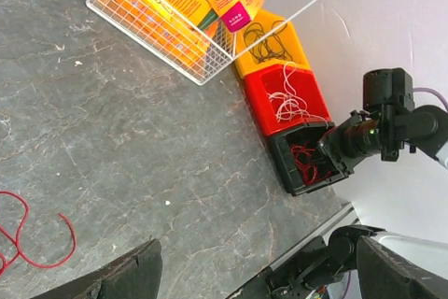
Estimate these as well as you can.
To pick up the red plastic bin at 262,83, how wide is it across? Use a full sentence.
=> The breadth of the red plastic bin at 262,83 is about 0.122 m.
